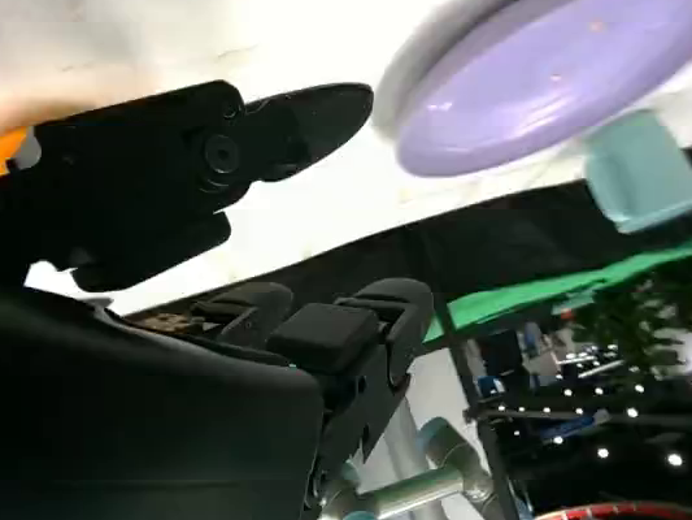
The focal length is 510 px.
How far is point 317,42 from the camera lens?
231mm

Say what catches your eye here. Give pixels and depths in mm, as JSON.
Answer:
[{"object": "plate", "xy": [565, 57], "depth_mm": 310}]

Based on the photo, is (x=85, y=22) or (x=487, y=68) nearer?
(x=85, y=22)

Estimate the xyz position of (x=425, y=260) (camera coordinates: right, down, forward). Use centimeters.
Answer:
(14.2, 0.1, 92.1)

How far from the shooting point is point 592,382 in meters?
4.823

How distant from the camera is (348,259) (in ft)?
3.021

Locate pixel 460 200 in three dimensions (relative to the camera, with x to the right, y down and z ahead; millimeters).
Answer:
(125, -65, 562)

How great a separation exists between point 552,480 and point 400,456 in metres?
4.076

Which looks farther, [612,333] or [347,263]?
[612,333]

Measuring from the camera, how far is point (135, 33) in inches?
7.66

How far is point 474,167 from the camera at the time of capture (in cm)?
39.0

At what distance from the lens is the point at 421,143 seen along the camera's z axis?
0.332 metres

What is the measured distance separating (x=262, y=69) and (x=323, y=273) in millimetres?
679

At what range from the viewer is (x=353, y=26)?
0.226 metres

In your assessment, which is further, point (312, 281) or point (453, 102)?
point (312, 281)

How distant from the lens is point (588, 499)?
480.1 centimetres

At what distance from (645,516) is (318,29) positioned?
552.8cm

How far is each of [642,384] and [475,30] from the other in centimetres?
528.3
